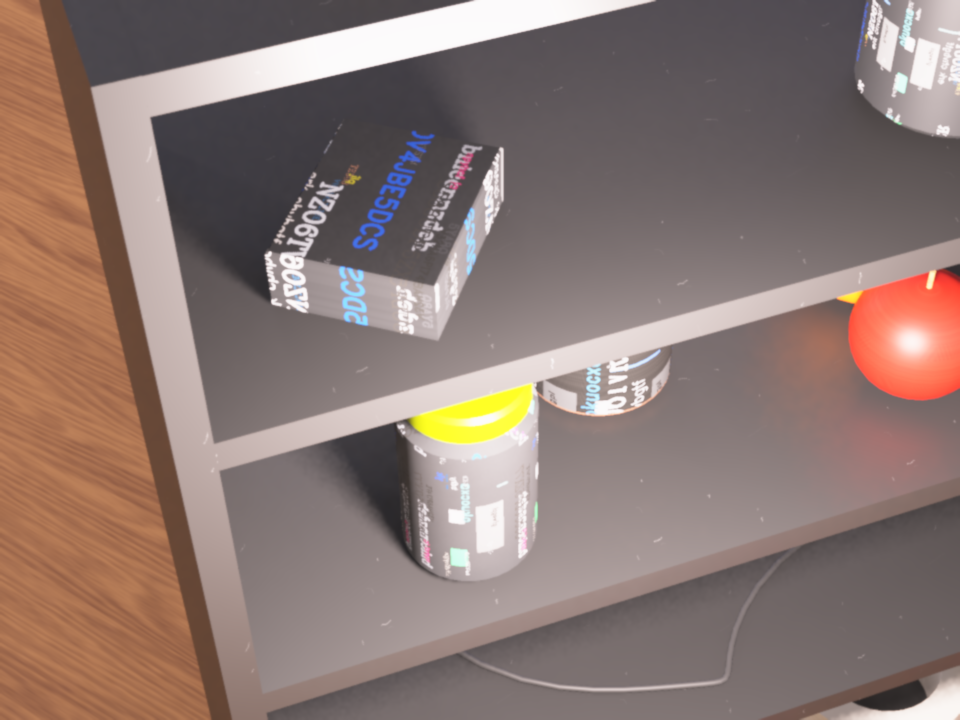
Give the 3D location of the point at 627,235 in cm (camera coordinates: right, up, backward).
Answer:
(5.9, 4.9, -68.9)

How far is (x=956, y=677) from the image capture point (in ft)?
3.472

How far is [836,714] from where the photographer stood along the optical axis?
3.418ft

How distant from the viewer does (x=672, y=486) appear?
80.9cm

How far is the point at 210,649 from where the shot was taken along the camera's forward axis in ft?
2.521

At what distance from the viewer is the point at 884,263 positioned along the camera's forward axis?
679 mm

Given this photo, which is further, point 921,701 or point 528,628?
point 921,701

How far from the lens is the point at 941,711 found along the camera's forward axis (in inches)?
41.02

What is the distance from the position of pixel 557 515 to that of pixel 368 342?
184 mm

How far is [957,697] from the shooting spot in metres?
1.049

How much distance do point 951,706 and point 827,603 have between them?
14.6cm

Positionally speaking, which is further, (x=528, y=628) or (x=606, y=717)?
(x=606, y=717)

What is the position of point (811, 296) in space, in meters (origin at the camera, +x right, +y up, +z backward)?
(0.130, 0.025, -0.678)

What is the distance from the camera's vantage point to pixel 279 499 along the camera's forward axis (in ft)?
2.650

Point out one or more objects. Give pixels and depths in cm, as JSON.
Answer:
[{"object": "box", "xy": [387, 228], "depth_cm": 65.2}]

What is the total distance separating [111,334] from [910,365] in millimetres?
739

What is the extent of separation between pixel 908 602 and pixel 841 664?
59 mm

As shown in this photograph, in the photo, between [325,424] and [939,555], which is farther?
[939,555]
